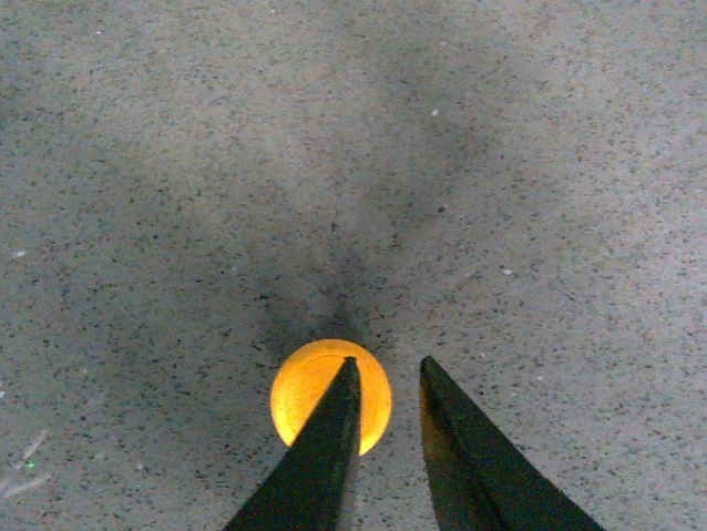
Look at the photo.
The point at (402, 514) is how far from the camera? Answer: about 0.190 metres
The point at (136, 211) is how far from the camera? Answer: about 0.217 metres
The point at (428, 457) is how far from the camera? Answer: about 0.090 metres
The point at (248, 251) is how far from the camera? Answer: about 0.214 metres
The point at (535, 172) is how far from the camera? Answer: about 0.230 metres
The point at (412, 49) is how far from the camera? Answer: about 0.244 metres
